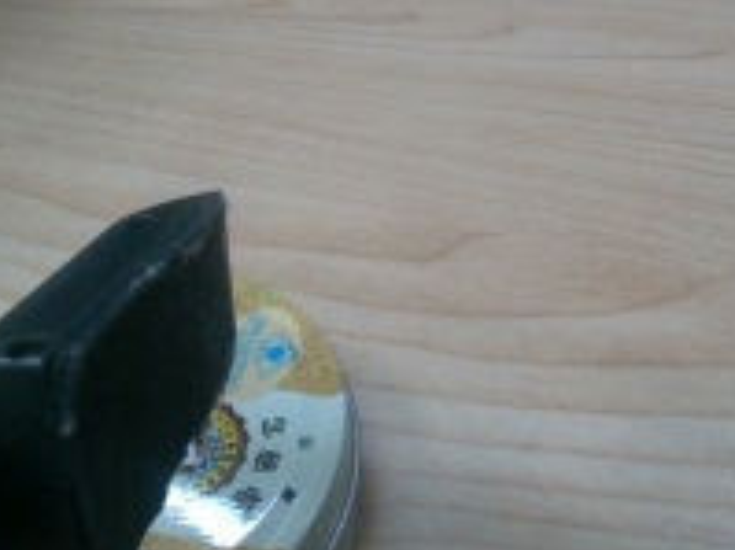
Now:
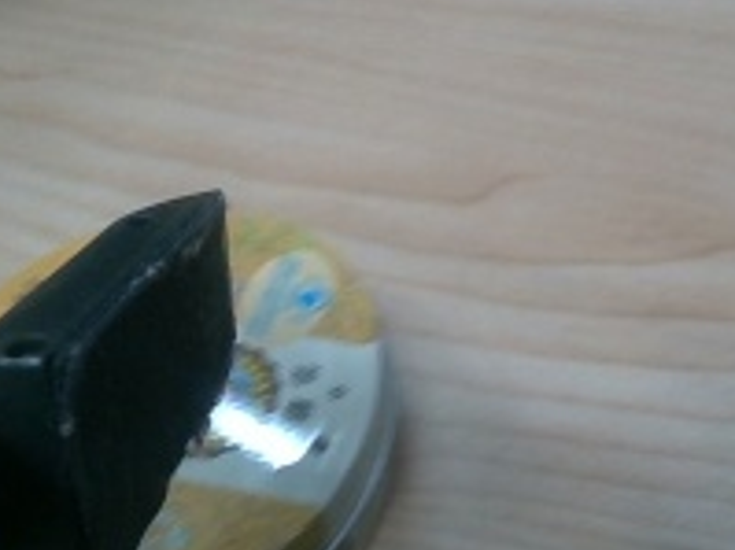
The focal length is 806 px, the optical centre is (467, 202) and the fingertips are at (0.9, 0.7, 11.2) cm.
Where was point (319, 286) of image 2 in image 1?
[286, 341]
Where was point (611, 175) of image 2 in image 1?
[565, 232]
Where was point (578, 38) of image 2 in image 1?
[530, 103]
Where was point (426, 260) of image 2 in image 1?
[389, 316]
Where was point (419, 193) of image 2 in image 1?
[380, 253]
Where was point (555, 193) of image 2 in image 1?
[512, 250]
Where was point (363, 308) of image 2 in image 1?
[329, 362]
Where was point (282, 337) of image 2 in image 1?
[250, 391]
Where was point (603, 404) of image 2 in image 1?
[562, 450]
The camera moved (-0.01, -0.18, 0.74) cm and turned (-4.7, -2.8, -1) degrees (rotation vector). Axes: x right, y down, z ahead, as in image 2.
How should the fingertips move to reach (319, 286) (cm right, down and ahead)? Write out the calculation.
Match in image 1: (286, 341)
Lens distortion: small
Without the rotation = (286, 341) rotated by (4.7, 2.8, 1) degrees = (327, 270)
Parallax in y = 270 - 286 = -16 px
Pixels from centre = 270 - 202 = 68 px
Depth = (focal length * move down - pixels from centre * move ahead) / parallax = (806 * (-0.18) - 68 * 0.74) / (-16) = (-145.08 - 50.32) / (-16) = -195.4 / (-16) = 12.2 cm
Right of the camera = (x - centre x) * depth / focal length = (319 - 467) * 12.2 / 806 = -2.2 cm
Down from the camera = (y - centre y) * depth / focal length = (286 - 202) * 12.2 / 806 = 1.3 cm
From the fingertips = (right, down, depth) - fingertips = (-2.2, 1.3, 12.2) - (0.9, 0.7, 11.2) = (-3.1, 0.6, 1.0) cm
Is that point where the fingertips would close? maybe
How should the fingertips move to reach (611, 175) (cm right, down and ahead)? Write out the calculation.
Match in image 1: (565, 232)
Lens distortion: small
Without the rotation = (565, 232) rotated by (4.7, 2.8, 1) degrees = (605, 168)
Parallax in y = 168 - 175 = -7 px, too small to triangulate
Estimated depth ~ 17.7 cm
Right of the camera = (x - centre x) * depth / focal length = (611 - 467) * 17.7 / 806 = 3.2 cm
Down from the camera = (y - centre y) * depth / focal length = (175 - 202) * 17.7 / 806 = -0.6 cm
From the fingertips = (right, down, depth) - fingertips = (3.2, -0.6, 17.7) - (0.9, 0.7, 11.2) = (2.3, -1.3, 6.5) cm
Is that point where the fingertips would close? no
